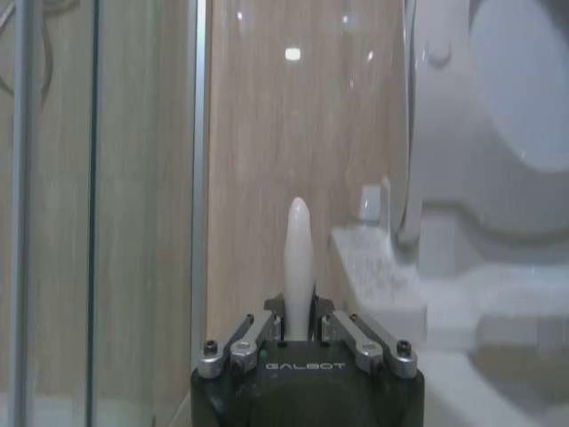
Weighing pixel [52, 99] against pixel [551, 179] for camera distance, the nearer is pixel [551, 179].
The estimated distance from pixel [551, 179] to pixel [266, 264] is twenty-two inches.
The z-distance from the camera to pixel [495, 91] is eighteen inches.
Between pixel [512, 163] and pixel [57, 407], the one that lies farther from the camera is pixel [57, 407].
